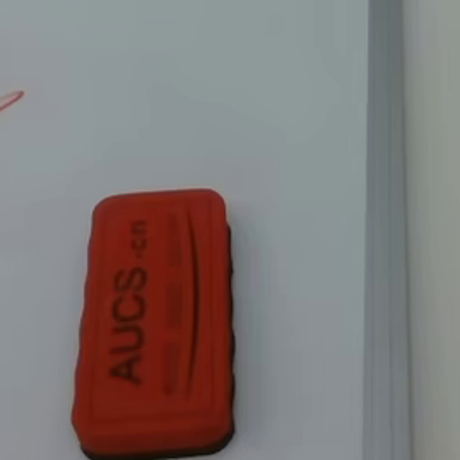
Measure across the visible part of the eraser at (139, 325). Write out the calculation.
True size ~ 5.3 cm
Opposite edges: (81, 325), (231, 325)
Apparent size = 231 - 81 = 150 px
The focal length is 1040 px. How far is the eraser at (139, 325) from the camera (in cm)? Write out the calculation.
Distance from the camera = focal length * true size / apparent size = 1040 * 5.3 / 150 = 36.7 cm
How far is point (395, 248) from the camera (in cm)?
41.3
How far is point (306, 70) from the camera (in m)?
0.49
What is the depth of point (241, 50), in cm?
49.9
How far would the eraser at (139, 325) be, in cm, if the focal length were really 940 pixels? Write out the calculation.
Distance from the camera = focal length * true size / apparent size = 940 * 5.3 / 150 = 33.2 cm
